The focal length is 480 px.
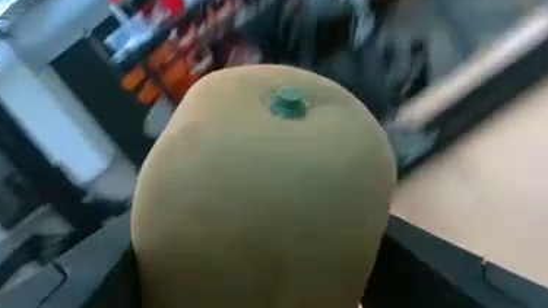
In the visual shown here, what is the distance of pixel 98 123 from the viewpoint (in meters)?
3.986

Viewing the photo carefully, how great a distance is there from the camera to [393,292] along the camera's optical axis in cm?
8.7

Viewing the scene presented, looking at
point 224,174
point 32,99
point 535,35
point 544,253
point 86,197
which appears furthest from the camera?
point 32,99

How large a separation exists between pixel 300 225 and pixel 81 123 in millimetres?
4294

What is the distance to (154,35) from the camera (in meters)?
2.363

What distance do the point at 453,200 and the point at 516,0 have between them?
10.404 ft

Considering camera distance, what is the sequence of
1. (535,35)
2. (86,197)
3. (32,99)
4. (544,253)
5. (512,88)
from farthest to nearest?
(32,99) > (535,35) > (512,88) > (86,197) > (544,253)

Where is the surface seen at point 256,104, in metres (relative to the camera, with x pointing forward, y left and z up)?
(0.077, 0.003, 0.008)

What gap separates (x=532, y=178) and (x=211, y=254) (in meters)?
0.531

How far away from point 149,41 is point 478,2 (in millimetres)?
2213

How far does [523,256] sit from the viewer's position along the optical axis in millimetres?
453

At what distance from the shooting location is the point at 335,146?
75 mm

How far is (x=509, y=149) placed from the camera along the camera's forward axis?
0.587 metres

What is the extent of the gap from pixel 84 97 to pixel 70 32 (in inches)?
22.08

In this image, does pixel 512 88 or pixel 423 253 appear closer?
pixel 423 253

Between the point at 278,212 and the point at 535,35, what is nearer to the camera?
the point at 278,212

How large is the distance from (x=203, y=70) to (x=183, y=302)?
2375 mm

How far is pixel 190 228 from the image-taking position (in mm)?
71

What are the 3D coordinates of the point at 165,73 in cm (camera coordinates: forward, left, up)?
(248.1, 58.7, 43.4)

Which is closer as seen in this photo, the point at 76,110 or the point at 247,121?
the point at 247,121

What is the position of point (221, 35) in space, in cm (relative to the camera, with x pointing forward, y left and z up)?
(226.1, 26.0, 57.4)

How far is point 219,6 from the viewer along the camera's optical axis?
2.206 metres

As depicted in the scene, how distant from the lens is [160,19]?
2296mm
